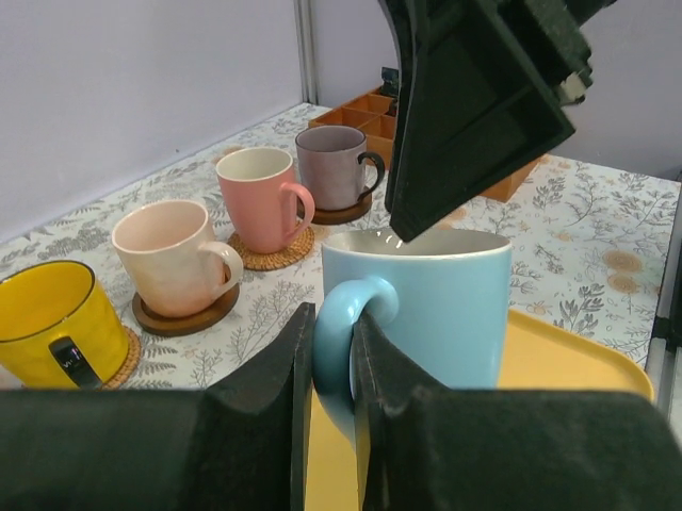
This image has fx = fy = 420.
How long is the pale pink cup near (x=254, y=207) in reality?
[1] 572 millimetres
[2] 260 millimetres
[3] 118 millimetres
Answer:
[3] 118 millimetres
I want the one farther from the camera, the yellow tray near (x=546, y=357) or the pale pink cup near (x=254, y=207).
[1] the yellow tray
[2] the pale pink cup
Answer:
[2] the pale pink cup
How much is the distance from the pale pink cup near (x=254, y=207) to the yellow tray near (x=546, y=357)?
[1] 613 millimetres
[2] 312 millimetres
Answer:
[2] 312 millimetres
